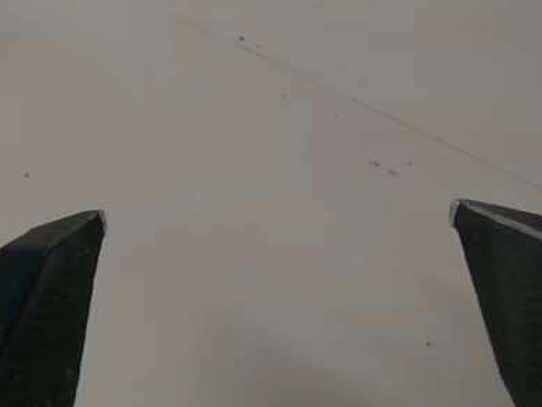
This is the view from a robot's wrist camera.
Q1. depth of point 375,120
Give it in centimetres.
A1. The depth is 22.8 cm.

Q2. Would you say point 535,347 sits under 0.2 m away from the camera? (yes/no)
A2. yes

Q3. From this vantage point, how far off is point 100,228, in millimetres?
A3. Somewhere near 99 mm.

